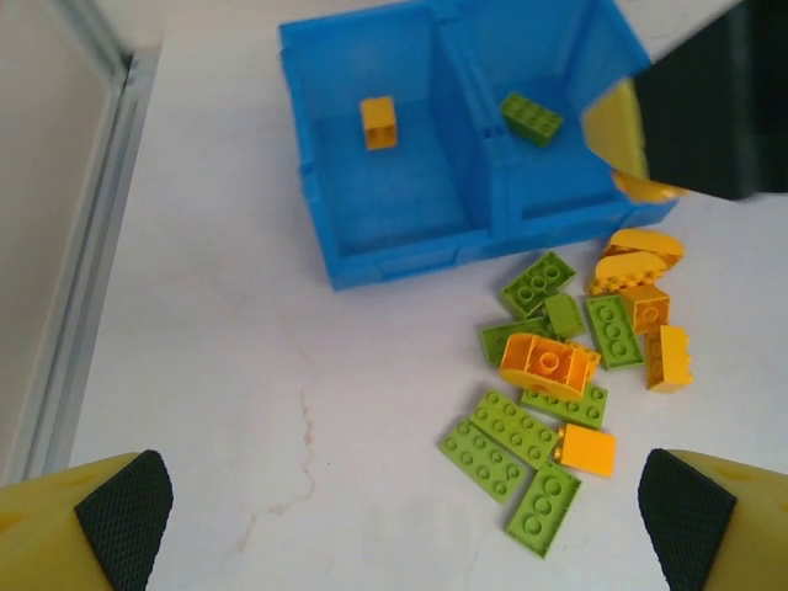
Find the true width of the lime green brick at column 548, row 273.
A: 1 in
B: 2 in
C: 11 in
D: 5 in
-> A
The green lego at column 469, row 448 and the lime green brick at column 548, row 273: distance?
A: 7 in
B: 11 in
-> A
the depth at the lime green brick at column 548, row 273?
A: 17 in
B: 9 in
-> A
